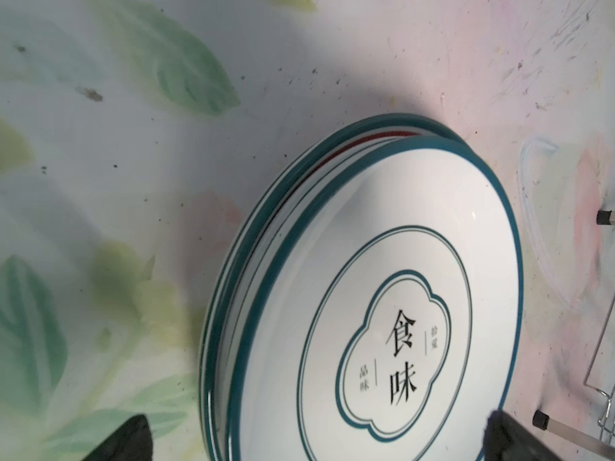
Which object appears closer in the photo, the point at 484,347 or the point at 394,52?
the point at 394,52

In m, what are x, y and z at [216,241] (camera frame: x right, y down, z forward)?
(-0.037, 0.004, 0.140)

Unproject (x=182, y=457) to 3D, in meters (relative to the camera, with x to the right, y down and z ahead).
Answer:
(-0.052, 0.088, 0.144)

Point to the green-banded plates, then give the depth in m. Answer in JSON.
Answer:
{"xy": [373, 299], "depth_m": 0.154}

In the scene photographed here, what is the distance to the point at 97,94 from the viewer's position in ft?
0.370

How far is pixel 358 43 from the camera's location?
0.547 ft

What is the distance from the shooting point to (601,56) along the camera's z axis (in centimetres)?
33.5

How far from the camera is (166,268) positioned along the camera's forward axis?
13.1cm

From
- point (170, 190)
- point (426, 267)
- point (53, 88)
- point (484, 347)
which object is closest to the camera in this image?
point (53, 88)

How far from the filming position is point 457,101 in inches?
8.51

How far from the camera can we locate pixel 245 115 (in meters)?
0.140

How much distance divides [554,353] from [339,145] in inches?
14.67

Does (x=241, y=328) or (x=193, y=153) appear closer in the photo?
(x=241, y=328)

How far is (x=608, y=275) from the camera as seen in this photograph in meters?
0.430

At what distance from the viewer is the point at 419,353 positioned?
18.1cm

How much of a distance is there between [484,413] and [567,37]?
0.304 metres

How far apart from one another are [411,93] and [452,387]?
0.163 metres

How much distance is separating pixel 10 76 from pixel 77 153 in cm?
2.5
